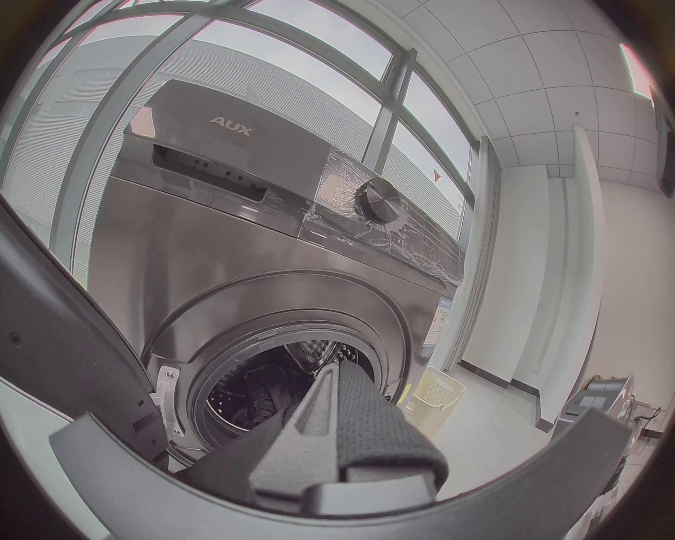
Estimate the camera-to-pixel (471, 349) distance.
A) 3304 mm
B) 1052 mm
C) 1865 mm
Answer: C)
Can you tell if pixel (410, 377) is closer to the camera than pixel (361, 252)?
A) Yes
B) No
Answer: B)
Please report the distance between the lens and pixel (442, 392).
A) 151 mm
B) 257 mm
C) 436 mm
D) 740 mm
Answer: D)
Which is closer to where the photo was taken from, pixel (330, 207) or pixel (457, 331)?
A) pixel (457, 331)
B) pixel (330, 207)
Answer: B)
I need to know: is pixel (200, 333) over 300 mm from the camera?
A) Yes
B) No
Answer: B)
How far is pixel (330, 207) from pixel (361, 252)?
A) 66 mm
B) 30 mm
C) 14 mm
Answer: A)
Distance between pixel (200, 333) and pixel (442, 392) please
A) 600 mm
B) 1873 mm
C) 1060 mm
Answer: C)
